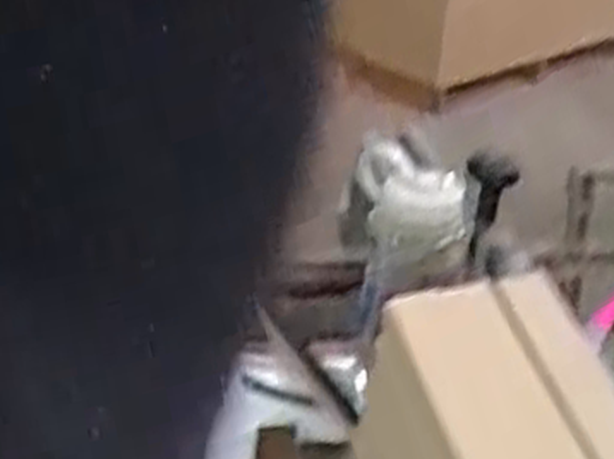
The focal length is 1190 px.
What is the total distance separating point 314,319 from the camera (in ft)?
3.737

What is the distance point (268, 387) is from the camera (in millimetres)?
1040

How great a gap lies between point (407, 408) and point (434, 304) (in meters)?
0.079

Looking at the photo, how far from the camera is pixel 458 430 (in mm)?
843

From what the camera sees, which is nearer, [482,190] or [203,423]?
[203,423]

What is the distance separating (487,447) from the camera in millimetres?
844

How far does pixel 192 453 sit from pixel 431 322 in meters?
0.773

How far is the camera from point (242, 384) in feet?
3.400

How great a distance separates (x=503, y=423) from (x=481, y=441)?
0.022 m

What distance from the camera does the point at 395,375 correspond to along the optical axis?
873 mm

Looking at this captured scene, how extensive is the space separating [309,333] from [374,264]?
0.168 m

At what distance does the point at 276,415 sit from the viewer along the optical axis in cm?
100.1

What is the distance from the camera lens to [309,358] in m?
1.075

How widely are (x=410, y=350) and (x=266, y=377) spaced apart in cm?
23.3

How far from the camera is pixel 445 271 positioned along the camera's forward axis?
0.987 metres

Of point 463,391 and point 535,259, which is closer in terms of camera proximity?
point 463,391

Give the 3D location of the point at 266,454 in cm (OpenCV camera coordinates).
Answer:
(-3.2, 18.0, 95.1)

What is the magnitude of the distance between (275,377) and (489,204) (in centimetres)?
24.2

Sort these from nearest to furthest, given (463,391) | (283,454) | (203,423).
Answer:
(203,423), (463,391), (283,454)

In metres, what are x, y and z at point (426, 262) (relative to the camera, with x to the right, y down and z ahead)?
(0.098, 0.027, 0.979)

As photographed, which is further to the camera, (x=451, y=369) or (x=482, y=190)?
(x=482, y=190)

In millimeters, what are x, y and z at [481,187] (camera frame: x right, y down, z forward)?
(143, -34, 982)

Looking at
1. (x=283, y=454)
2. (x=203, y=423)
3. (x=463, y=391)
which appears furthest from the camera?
(x=283, y=454)
